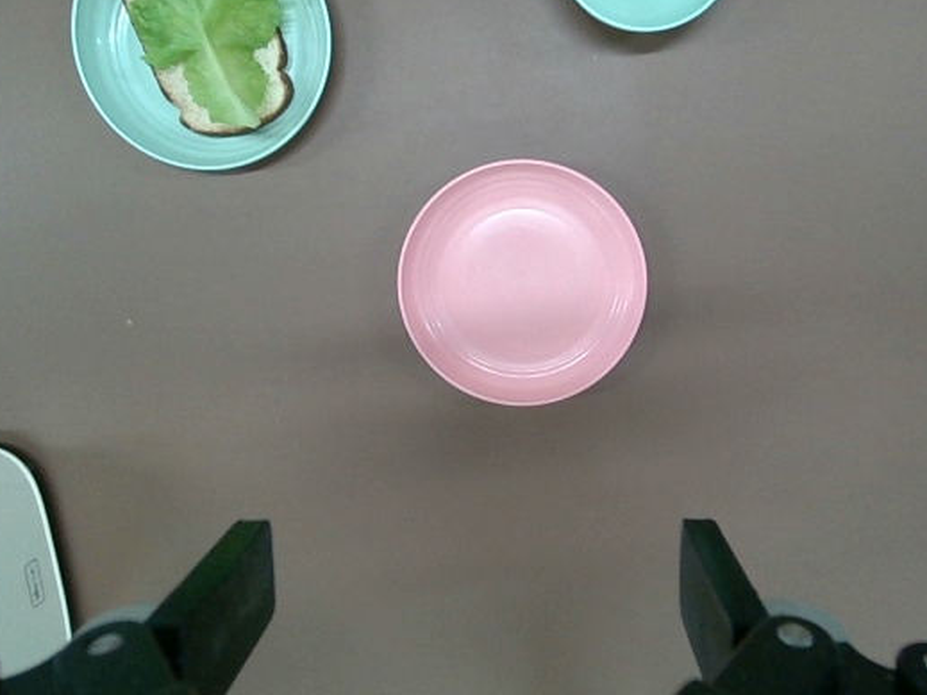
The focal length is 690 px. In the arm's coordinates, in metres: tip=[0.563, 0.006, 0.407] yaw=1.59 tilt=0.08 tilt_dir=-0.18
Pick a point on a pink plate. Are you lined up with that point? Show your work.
Pink plate: pixel (522, 274)
Going straight down, the gripper lands at: (517, 267)
Offset right in the picture ≈ 0.005 m
Offset up in the picture ≈ -0.005 m
Picture right, in the arm's axes = (cos(yaw), sin(yaw)) = (cos(1.59), sin(1.59)) = (-0.019, 1.000)
Picture up, in the arm's axes = (-sin(yaw), cos(yaw)) = (-1.000, -0.019)
Move = offset right × picture right + offset up × picture up = 0.005 × (-0.019, 1.000) + (-0.005) × (-1.000, -0.019) = (0.005, 0.005) m
Target = tip + move = (0.563, 0.006) + (0.005, 0.005) = (0.568, 0.011) m
Length of the move = √(0.005² + 0.005²) = 0.007 m
Lined up (within 0.02 m)? 0.007 < 0.02, so yes
